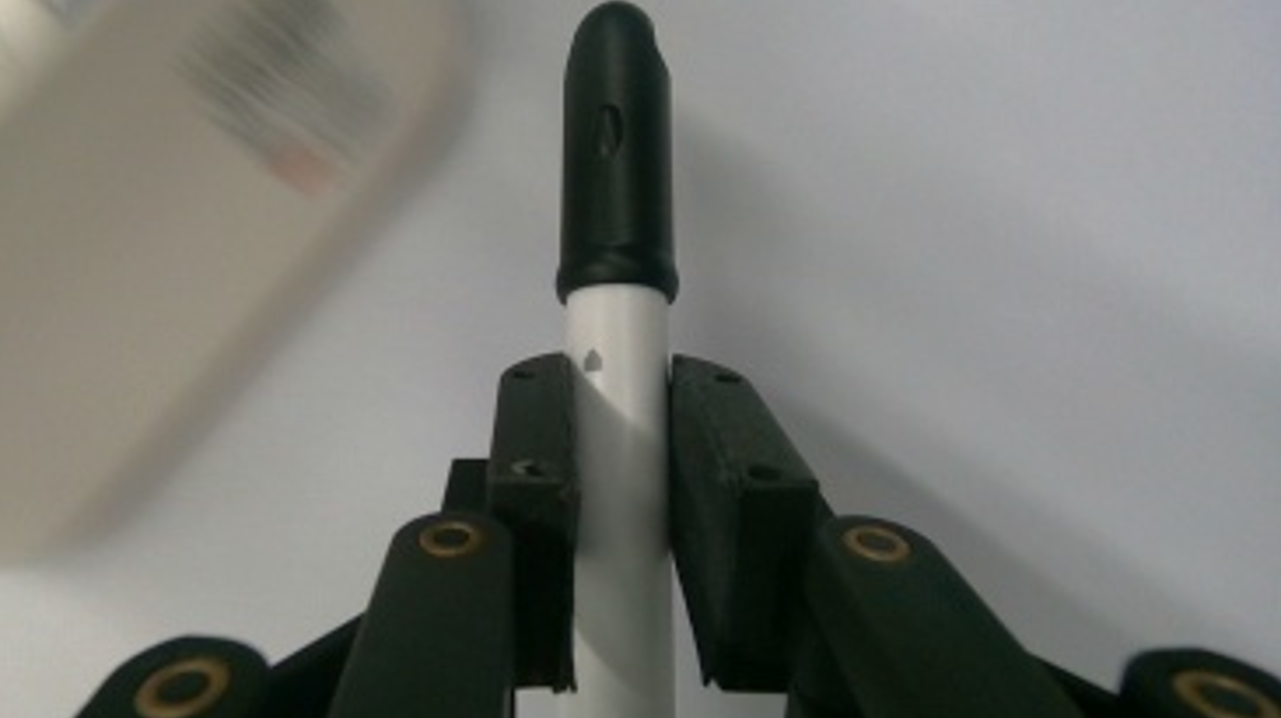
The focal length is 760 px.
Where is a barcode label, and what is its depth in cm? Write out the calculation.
Location: (281, 75)
Edges: (241, 138), (345, 29)
Apparent span = sqrt((345 - 241)**2 + (138 - 29)**2) = 151 px
Real span ~ 2.5 cm
Distance from the camera = focal length * real span / apparent span = 760 * 2.5 / 151 = 12.6 cm
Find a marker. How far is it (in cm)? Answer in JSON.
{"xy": [617, 271], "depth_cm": 9.8}
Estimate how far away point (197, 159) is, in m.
0.118
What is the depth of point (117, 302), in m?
0.124
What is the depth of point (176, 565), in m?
0.145
